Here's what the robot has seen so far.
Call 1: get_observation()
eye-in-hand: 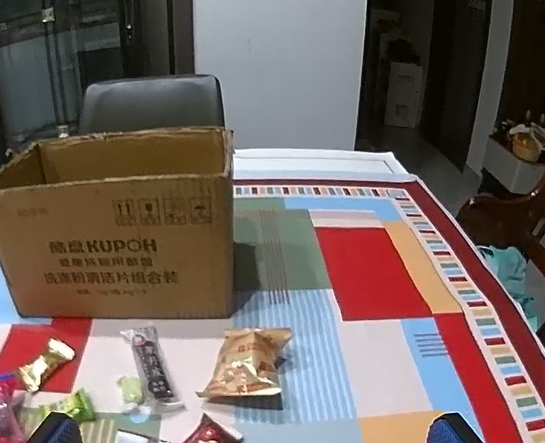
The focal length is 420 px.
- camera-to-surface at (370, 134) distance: 11.0 feet.
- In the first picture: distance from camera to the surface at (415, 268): 1.6 feet.
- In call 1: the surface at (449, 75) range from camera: 9.9 feet.
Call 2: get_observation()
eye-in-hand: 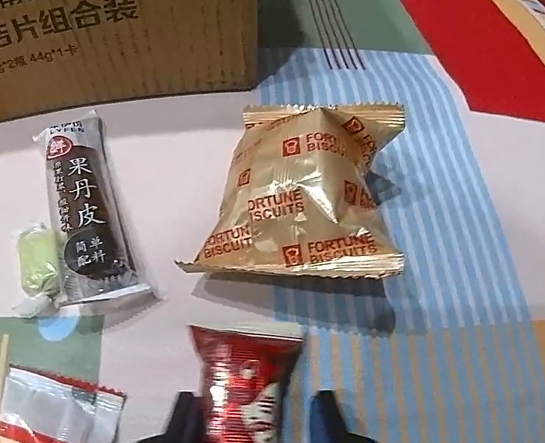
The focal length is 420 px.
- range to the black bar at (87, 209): 0.5 feet.
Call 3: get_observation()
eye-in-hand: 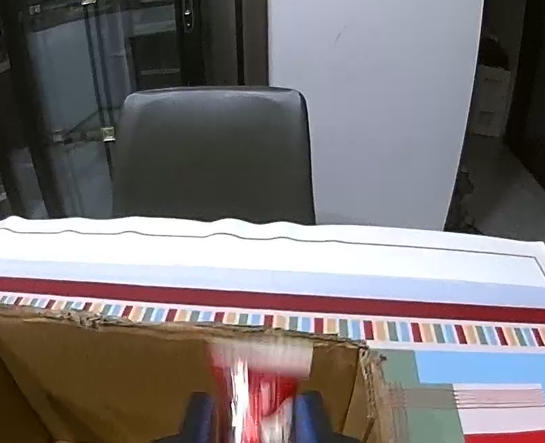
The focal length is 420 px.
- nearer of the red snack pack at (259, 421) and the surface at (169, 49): The red snack pack at (259, 421).
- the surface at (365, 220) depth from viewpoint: 4.5 feet.
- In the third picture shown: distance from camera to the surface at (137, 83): 4.3 feet.
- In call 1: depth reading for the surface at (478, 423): 1.0 feet.
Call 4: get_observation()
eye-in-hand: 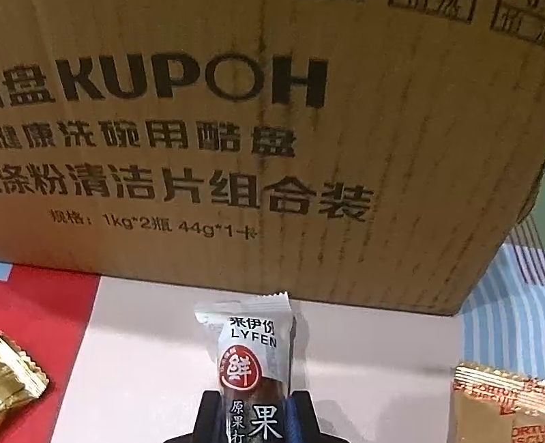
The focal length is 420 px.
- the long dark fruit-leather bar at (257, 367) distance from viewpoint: 0.4 feet.
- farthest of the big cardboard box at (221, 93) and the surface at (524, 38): The big cardboard box at (221, 93).
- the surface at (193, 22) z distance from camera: 0.3 feet.
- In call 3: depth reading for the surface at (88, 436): 0.8 feet.
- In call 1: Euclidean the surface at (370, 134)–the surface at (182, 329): 10.5 feet.
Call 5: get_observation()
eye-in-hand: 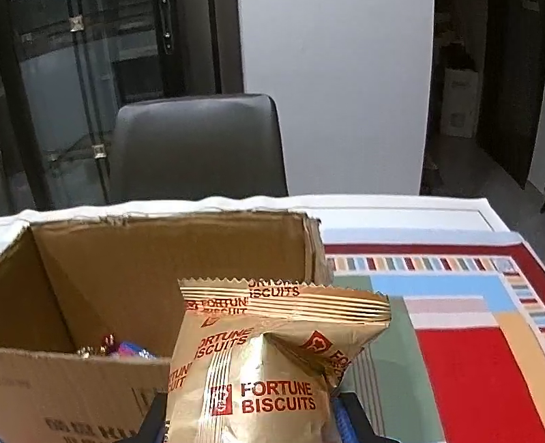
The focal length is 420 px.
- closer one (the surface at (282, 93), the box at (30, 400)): The box at (30, 400).
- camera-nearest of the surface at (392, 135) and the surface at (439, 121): The surface at (392, 135).
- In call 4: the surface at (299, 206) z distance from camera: 0.4 feet.
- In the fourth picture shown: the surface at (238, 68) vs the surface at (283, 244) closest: The surface at (238, 68).
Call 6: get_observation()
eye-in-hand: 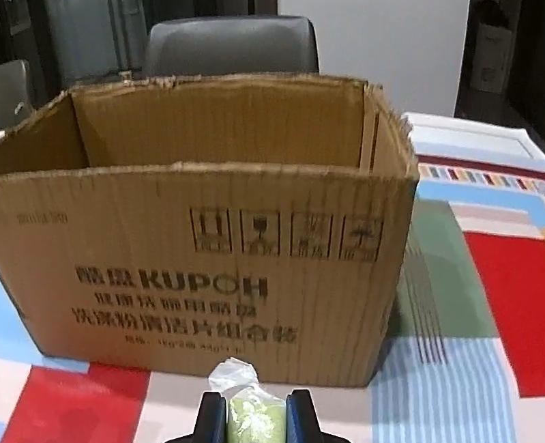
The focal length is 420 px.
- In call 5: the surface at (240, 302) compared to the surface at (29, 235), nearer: The surface at (240, 302).
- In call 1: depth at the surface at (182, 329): 1.3 feet.
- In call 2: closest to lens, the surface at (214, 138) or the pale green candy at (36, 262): The pale green candy at (36, 262).
